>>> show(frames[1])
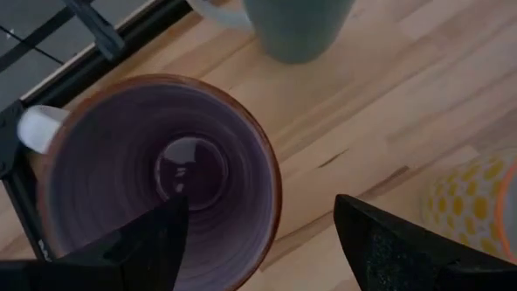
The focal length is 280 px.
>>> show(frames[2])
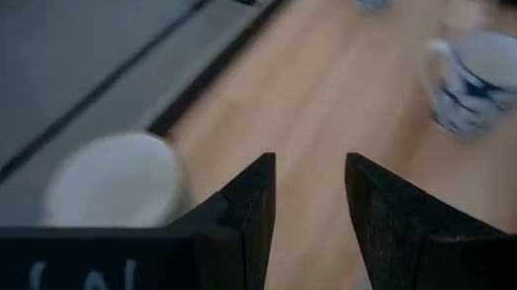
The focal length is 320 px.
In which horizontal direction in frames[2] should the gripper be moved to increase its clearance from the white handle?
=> left
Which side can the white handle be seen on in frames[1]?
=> left
